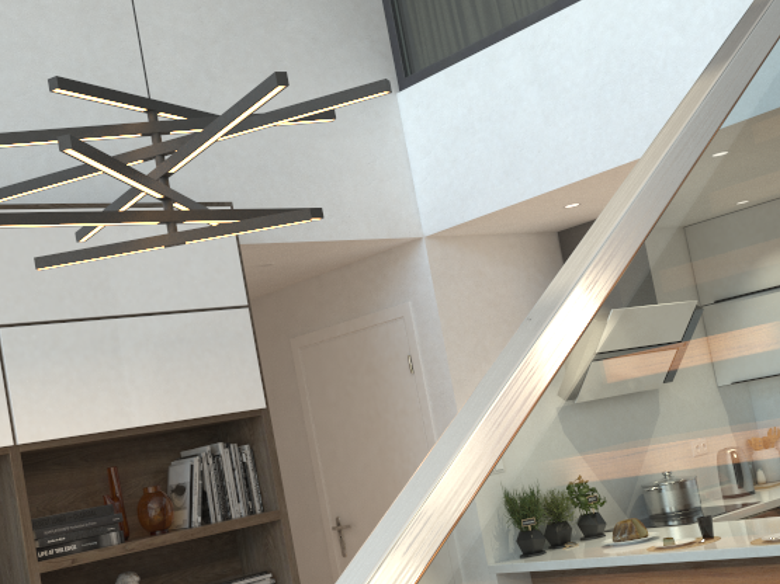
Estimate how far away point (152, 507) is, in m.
4.376
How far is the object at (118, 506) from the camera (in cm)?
443.2
